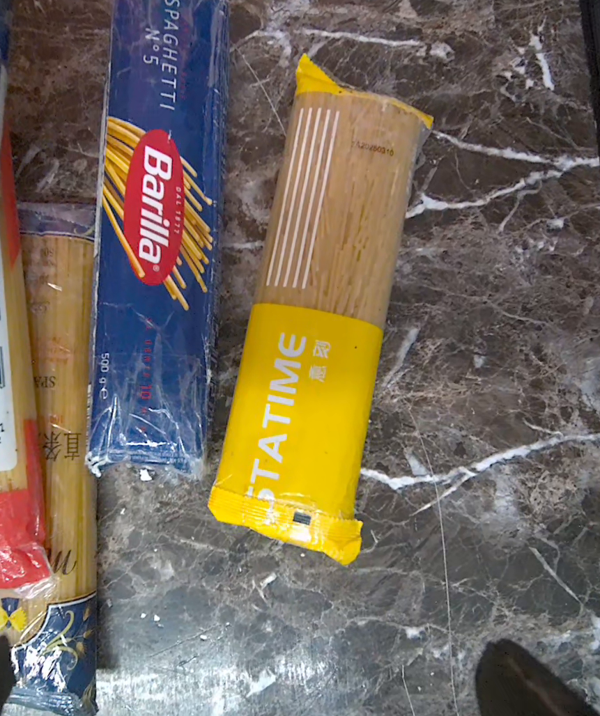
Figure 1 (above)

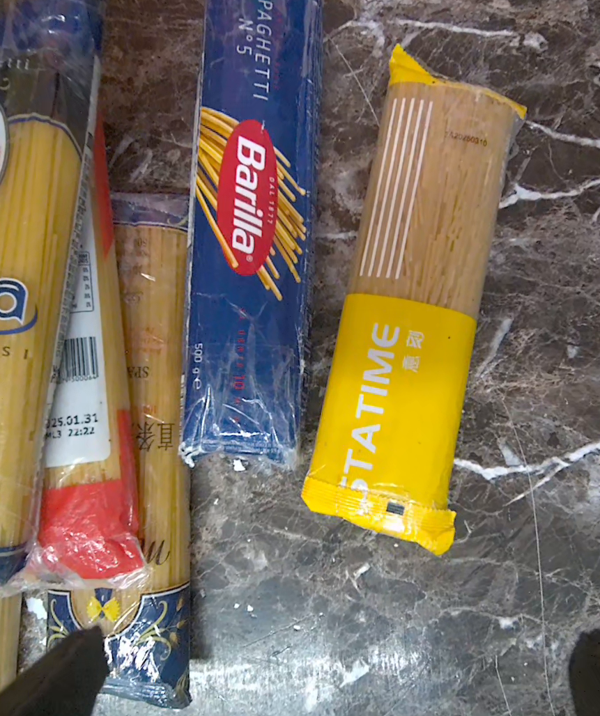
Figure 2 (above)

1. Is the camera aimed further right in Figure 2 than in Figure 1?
No
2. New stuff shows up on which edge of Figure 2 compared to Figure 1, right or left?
Left
